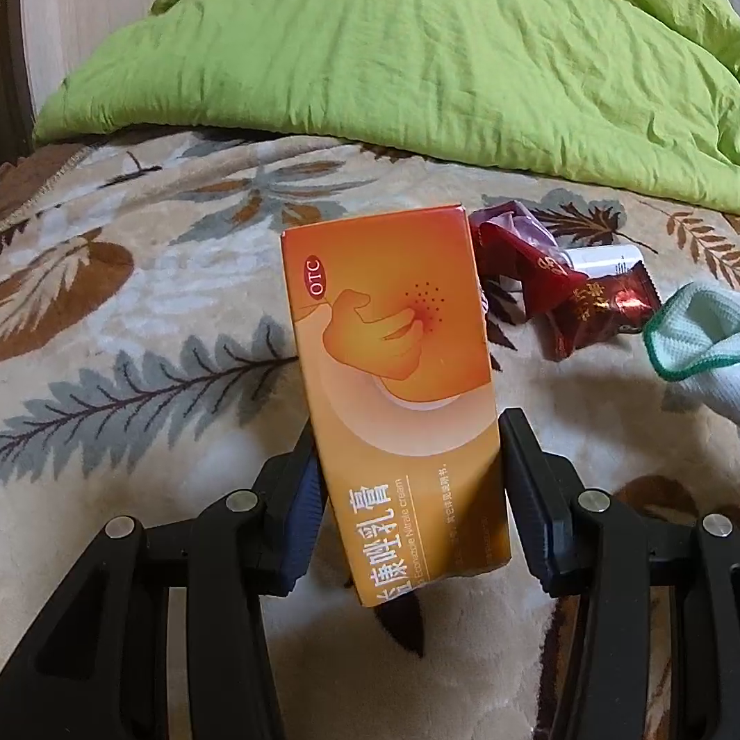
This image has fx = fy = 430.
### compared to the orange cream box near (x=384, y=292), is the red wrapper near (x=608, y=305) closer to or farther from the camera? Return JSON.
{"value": "farther"}

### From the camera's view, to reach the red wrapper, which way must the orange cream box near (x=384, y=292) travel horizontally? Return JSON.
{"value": "right"}

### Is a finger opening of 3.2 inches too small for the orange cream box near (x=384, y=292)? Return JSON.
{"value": false}

